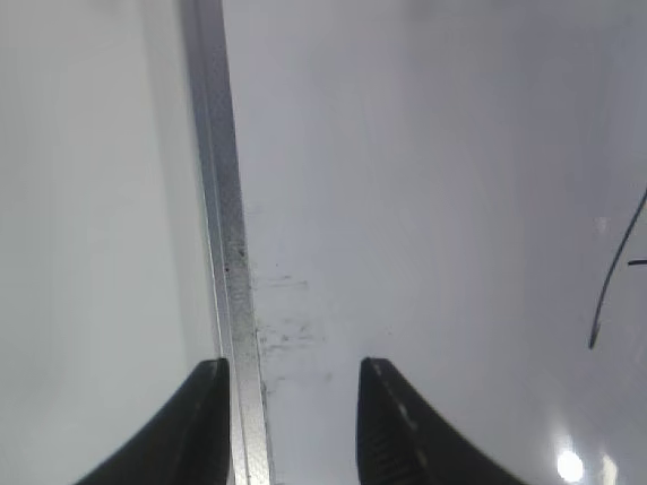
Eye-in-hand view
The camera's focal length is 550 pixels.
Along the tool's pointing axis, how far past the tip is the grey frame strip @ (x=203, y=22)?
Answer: 0.154 m
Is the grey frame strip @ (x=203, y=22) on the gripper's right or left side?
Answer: left
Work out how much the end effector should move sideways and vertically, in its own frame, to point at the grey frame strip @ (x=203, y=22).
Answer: left by 0.038 m, then up by 0.082 m
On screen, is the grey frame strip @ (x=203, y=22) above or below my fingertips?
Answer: above
